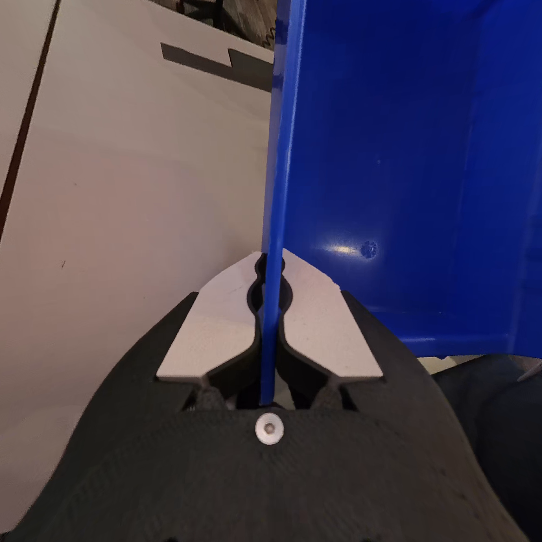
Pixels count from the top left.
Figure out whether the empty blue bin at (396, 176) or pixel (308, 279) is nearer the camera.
Pixel (308, 279).

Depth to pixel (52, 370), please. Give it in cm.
17.9 centimeters.

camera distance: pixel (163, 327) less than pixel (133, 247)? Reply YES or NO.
YES.

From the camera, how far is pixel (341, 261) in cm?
18.7 centimeters.

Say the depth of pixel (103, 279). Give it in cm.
21.8 centimeters.

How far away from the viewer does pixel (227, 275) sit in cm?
10.4 centimeters.

